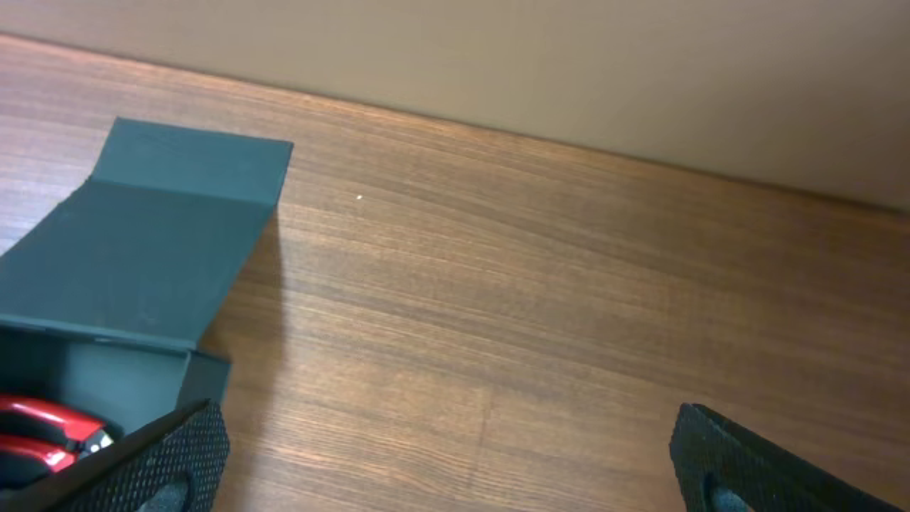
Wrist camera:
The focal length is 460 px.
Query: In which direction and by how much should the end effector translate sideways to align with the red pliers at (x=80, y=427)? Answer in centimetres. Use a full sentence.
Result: To be in line with the red pliers at (x=80, y=427), the fingertips should slide 31.8 centimetres to the left.
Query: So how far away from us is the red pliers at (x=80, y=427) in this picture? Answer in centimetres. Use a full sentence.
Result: The image puts the red pliers at (x=80, y=427) at a depth of 39.1 centimetres.
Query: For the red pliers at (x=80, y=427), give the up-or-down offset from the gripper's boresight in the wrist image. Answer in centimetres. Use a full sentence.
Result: On the wrist cam picture, the red pliers at (x=80, y=427) are away from where the fingers aim, vertically, by 22.5 centimetres down.
